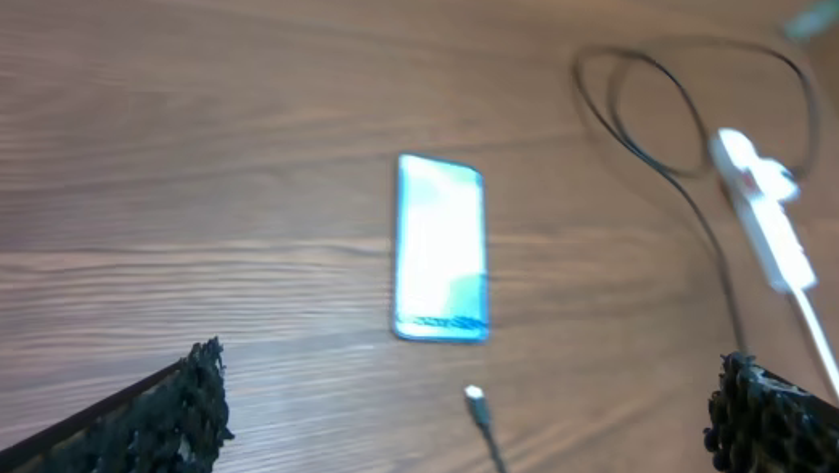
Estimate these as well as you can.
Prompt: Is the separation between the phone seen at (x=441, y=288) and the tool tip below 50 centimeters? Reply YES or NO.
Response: YES

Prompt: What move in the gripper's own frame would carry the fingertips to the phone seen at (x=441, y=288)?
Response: left: 2.8 centimeters / down: 17.5 centimeters / forward: 27.2 centimeters

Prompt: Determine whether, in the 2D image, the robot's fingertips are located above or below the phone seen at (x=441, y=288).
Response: below

